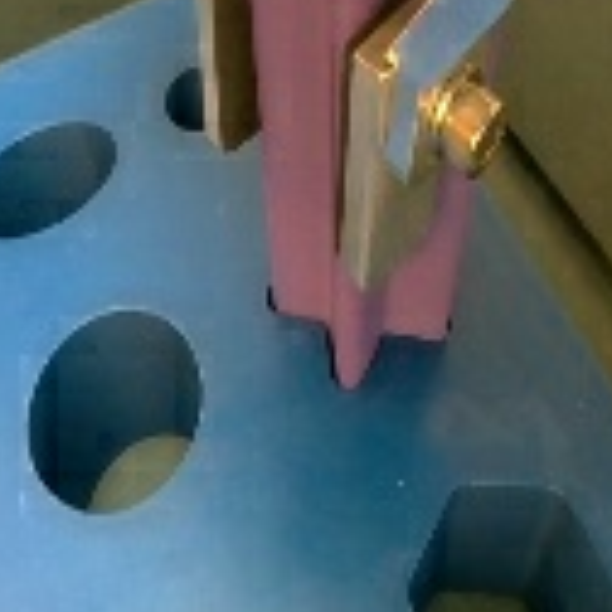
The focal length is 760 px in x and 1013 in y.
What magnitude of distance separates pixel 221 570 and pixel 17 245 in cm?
10.9

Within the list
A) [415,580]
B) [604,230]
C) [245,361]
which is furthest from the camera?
[604,230]

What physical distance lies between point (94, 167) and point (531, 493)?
14.7cm

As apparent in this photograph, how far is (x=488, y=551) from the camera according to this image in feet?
0.704

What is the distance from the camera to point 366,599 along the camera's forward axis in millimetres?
183

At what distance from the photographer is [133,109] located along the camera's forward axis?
0.752ft

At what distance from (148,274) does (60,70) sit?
58 mm

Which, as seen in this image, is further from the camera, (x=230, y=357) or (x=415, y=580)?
(x=230, y=357)

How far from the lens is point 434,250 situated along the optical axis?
188 millimetres

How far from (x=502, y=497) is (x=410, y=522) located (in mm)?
27

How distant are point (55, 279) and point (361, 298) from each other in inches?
3.91

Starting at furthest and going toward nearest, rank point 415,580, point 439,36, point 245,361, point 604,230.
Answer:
1. point 604,230
2. point 245,361
3. point 415,580
4. point 439,36

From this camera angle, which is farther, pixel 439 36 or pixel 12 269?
pixel 12 269

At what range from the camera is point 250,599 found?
18.4cm

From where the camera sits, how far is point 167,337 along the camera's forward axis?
22.6cm

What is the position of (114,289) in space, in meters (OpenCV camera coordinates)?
(-0.058, -0.004, 0.229)

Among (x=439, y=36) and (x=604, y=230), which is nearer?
(x=439, y=36)

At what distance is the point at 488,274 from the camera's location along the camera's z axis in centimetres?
21.7

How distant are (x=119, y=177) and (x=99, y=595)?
4.25 inches

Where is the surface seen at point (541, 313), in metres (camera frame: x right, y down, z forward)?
(0.067, 0.002, 0.217)

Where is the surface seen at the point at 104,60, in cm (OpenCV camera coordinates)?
(-6.4, -5.9, 23.9)

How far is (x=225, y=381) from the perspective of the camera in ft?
0.699

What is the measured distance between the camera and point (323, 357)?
21.5 centimetres
